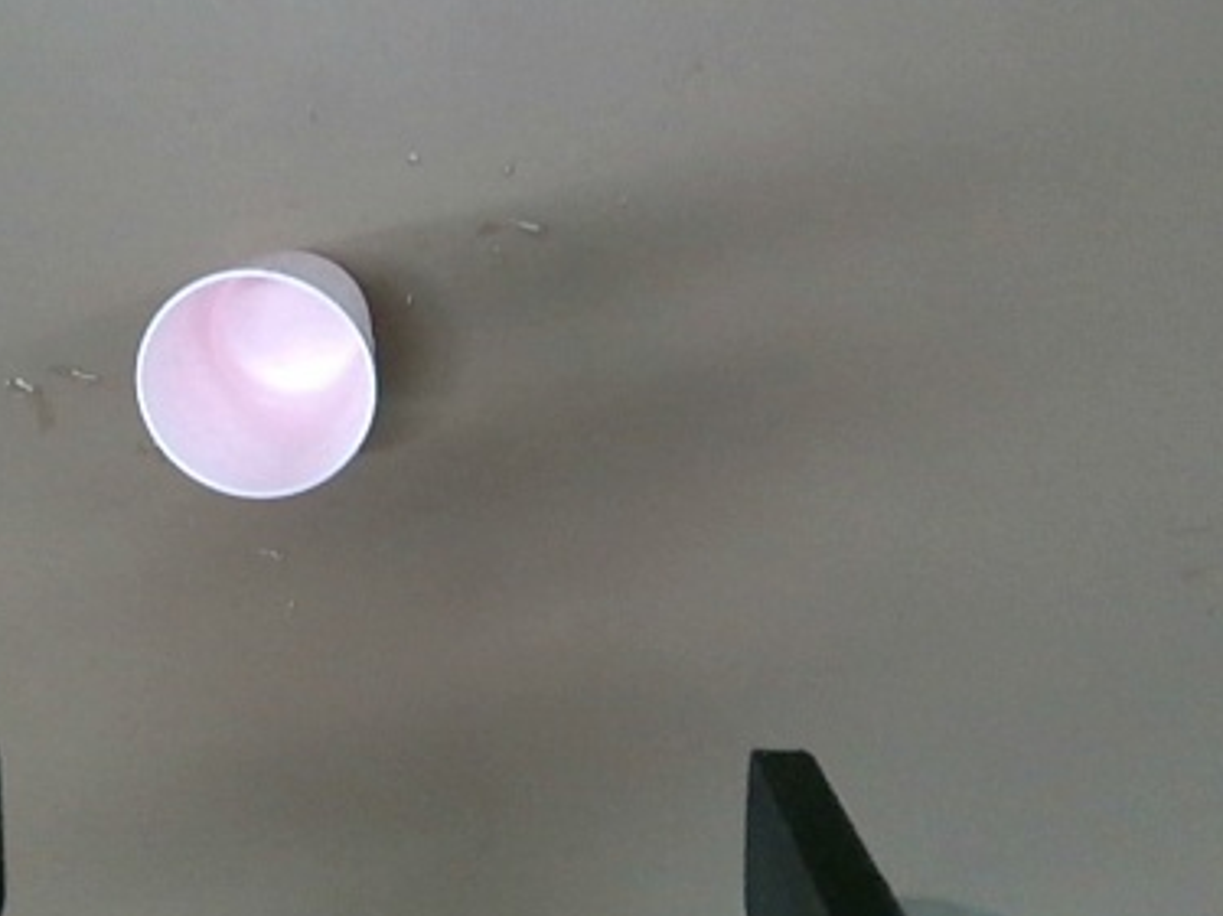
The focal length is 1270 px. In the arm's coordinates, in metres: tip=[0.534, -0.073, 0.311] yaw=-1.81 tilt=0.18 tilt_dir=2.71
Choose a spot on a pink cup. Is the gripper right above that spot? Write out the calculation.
Pink cup: at (259, 360)
Where the gripper would land: (461, 245)
Gap right in the image ≈ -0.076 m
Gap up in the image ≈ -0.042 m
Image right, in the arm's axes = (cos(yaw), sin(yaw)) = (cos(-1.81), sin(-1.81)) = (-0.237, -0.972)
Image up, in the arm's axes = (-sin(yaw), cos(yaw)) = (0.972, -0.237)
Move = gap right × image right + gap up × image up = -0.076 × (-0.237, -0.972) + (-0.042) × (0.972, -0.237) = (-0.023, 0.084) m
New position = tip + move = (0.534, -0.073) + (-0.023, 0.084) = (0.511, 0.011) m
Distance to move = √((-0.023)² + 0.084²) = 0.087 m
Lined up (within 0.02 m)? 0.087 ≥ 0.02, so no
